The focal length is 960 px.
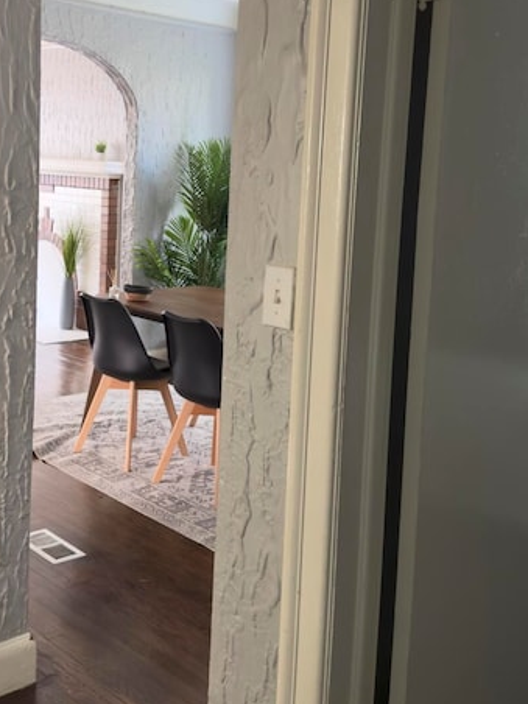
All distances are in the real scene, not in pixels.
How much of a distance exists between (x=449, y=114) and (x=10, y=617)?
1791 millimetres

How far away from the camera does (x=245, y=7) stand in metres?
1.65

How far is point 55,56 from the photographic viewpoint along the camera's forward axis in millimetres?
7613

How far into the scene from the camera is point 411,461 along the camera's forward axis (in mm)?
1741

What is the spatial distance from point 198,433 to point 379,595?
3.40 meters

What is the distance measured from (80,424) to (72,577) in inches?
73.8

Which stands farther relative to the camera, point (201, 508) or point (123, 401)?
point (123, 401)

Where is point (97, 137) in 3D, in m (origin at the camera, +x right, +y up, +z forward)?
(-1.37, 1.76, 7.74)

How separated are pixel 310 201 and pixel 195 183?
5.31 metres

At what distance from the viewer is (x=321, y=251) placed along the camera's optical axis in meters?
1.56

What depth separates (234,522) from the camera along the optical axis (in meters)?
1.82

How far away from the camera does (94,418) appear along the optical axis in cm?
476

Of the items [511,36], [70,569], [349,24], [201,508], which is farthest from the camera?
[201,508]

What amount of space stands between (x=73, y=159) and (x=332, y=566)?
21.0 ft

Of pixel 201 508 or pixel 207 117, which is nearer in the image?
pixel 201 508

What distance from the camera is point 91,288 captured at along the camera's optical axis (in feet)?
24.9

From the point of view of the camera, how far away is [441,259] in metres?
1.69

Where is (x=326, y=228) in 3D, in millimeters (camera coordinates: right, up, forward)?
(100, 200, 1544)

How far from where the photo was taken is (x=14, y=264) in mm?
2420

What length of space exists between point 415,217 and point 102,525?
244cm

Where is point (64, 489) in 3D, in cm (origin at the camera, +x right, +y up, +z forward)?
(-85, -58, 413)

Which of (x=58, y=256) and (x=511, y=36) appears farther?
(x=58, y=256)

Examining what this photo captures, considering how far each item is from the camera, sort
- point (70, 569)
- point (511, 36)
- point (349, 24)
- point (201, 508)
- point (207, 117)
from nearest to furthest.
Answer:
point (349, 24) → point (511, 36) → point (70, 569) → point (201, 508) → point (207, 117)
